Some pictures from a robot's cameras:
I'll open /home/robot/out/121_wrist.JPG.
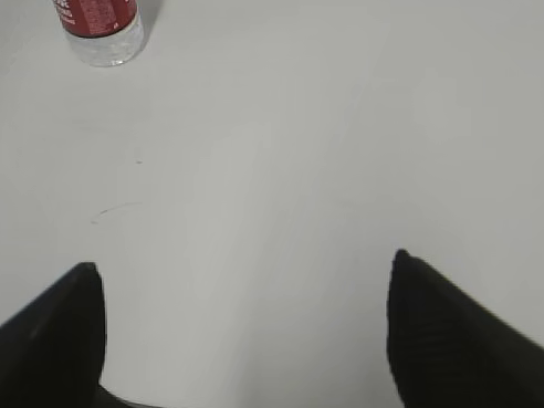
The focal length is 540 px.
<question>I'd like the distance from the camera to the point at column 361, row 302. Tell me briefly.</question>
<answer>33.7 centimeters or so.</answer>
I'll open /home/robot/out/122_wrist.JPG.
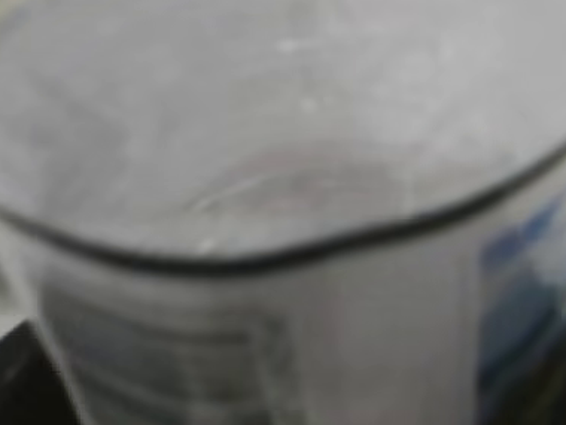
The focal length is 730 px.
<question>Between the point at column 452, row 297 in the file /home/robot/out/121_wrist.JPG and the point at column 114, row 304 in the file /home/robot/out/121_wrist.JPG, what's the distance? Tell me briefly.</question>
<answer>Somewhere around 27.3 centimeters.</answer>
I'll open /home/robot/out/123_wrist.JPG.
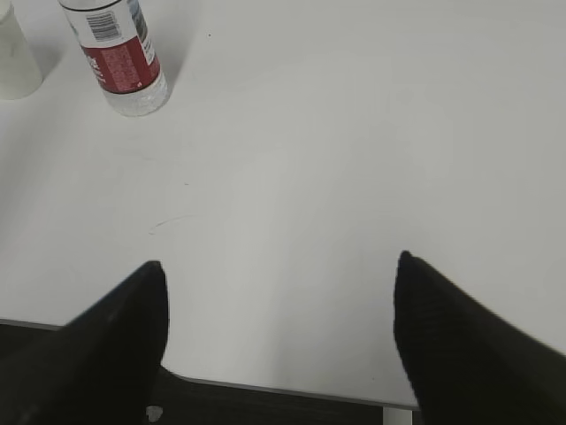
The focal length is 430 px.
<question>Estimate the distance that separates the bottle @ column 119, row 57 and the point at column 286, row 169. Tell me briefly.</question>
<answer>My estimate is 17.7 centimeters.</answer>
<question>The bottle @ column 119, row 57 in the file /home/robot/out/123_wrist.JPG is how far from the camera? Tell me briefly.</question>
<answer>It's 38.5 centimeters away.</answer>
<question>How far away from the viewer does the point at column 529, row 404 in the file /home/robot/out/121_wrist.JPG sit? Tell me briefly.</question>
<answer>Somewhere near 7.0 centimeters.</answer>
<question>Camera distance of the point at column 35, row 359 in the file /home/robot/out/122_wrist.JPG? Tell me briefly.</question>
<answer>Roughly 9.6 centimeters.</answer>
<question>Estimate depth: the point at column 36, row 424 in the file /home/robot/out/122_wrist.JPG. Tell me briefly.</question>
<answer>Around 9.7 centimeters.</answer>
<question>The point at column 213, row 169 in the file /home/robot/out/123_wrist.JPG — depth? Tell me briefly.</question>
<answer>Close to 40.6 centimeters.</answer>
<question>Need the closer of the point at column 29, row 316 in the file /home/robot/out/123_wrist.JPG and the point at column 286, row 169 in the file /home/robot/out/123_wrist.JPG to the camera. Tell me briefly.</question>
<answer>The point at column 29, row 316 in the file /home/robot/out/123_wrist.JPG is closer to the camera.</answer>
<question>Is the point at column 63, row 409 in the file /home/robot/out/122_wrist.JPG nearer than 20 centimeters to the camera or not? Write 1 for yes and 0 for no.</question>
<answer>1</answer>
